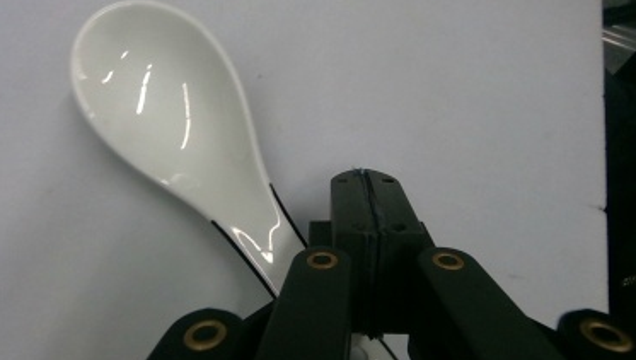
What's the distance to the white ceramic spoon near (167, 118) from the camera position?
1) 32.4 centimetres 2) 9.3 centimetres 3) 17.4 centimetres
2

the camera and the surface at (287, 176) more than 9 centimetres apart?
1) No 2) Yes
2

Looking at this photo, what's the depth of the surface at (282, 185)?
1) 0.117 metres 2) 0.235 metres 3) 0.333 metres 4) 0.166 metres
1

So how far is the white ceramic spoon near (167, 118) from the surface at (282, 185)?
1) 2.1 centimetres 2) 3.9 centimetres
2

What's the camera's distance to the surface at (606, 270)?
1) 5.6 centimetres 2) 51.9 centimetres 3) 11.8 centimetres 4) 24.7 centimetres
3

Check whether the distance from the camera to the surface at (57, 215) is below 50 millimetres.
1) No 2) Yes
1

